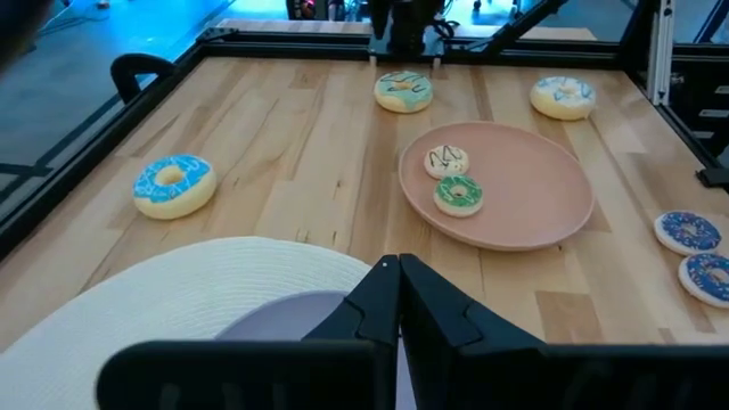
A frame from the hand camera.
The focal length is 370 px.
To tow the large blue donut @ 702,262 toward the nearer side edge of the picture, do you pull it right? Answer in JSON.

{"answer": "yes"}

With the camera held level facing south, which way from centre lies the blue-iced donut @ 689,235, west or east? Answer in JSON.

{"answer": "west"}

